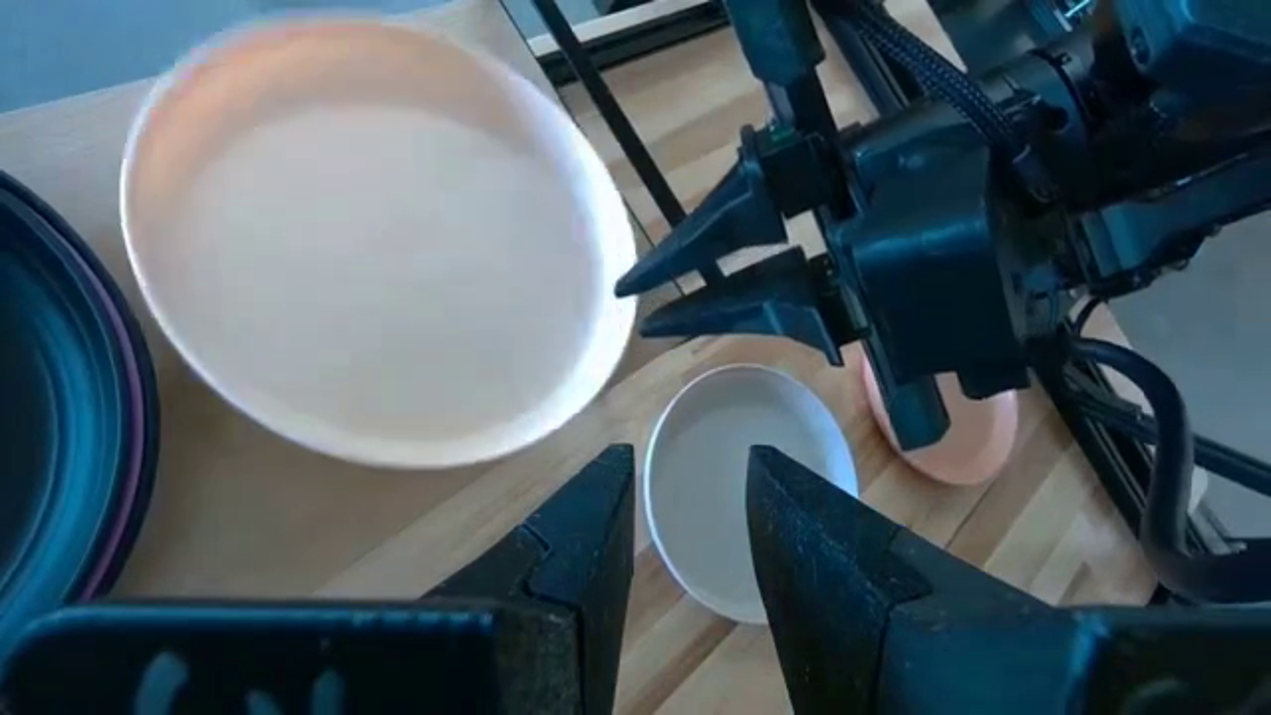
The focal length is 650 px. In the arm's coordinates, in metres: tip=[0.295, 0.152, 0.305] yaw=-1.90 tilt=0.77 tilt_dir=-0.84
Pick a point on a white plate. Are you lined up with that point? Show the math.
White plate: pixel (378, 229)
Going straight down, the gripper lands at: (433, 540)
Error right in the picture ≈ -0.054 m
Error up in the picture ≈ 0.119 m
Picture right, in the arm's axes = (cos(yaw), sin(yaw)) = (cos(-1.90), sin(-1.90)) = (-0.323, -0.946)
Picture up, in the arm's axes = (-sin(yaw), cos(yaw)) = (0.946, -0.323)
Move = error right × picture right + error up × picture up = -0.054 × (-0.323, -0.946) + 0.119 × (0.946, -0.323) = (0.130, 0.013) m
Target = tip + move = (0.295, 0.152) + (0.130, 0.013) = (0.425, 0.165) m
Distance to move = √(0.130² + 0.013²) = 0.131 m
Lined up (within 0.02 m)? 0.131 ≥ 0.02, so no
